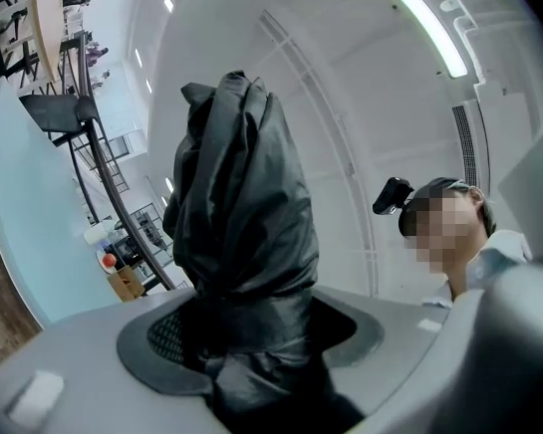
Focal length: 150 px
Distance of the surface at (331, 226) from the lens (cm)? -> 284.5 cm
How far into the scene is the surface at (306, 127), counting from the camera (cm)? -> 220.7 cm
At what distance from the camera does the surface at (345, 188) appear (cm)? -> 228.4 cm
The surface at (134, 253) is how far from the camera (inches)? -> 224.6 in
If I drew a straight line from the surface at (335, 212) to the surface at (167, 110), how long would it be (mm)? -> 4296 mm
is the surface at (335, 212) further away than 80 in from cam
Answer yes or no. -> yes
